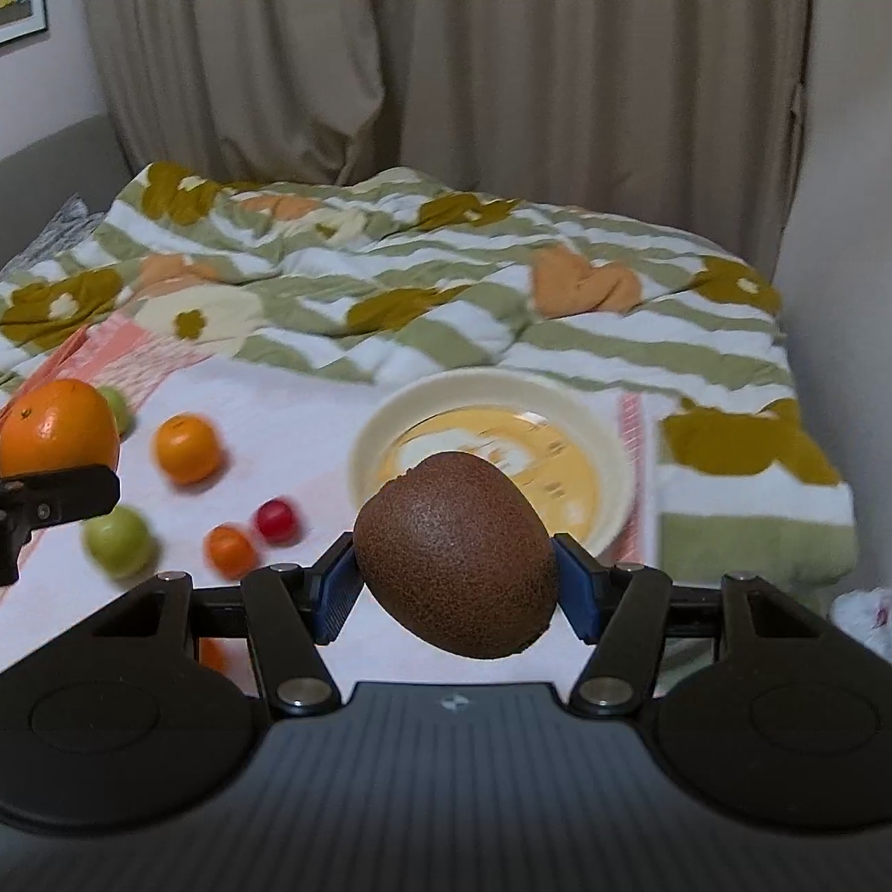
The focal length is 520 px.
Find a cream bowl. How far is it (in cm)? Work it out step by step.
Position in the image: (419, 418)
Opposite edges: (365, 426), (634, 478)
Size in the image = √((634 − 365)² + (478 − 426)²) = 274 px
Actual size ≈ 19.6 cm
Depth = focal length × actual size / size in the image = 520 × 19.6 / 274 = 37.2 cm
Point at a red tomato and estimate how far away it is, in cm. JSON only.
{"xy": [277, 519], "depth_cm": 32.9}
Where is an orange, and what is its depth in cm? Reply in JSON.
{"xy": [58, 428], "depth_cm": 14.2}
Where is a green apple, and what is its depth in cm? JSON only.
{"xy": [119, 540], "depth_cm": 28.9}
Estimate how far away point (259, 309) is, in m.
0.852
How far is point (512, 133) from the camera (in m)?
1.242
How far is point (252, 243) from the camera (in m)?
1.033
